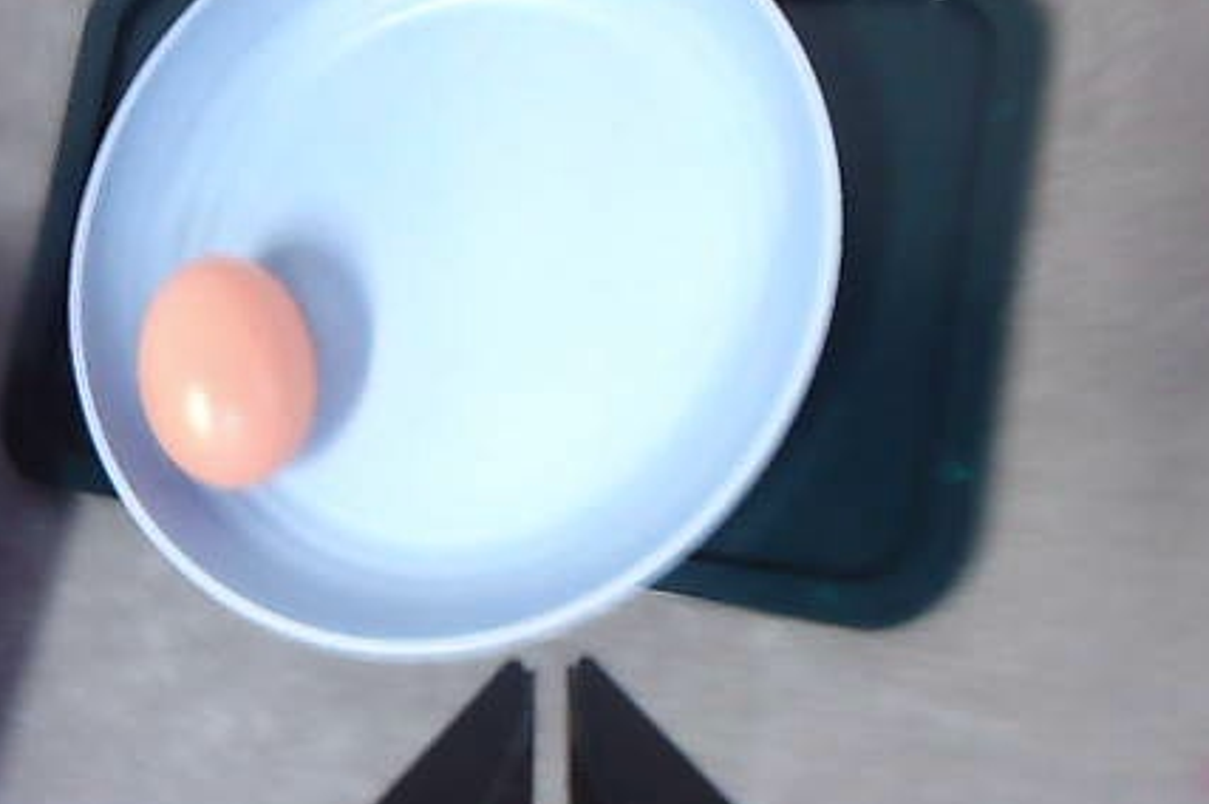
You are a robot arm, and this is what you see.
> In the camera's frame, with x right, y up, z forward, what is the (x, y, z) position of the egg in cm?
(-7.6, 0.3, 30.6)
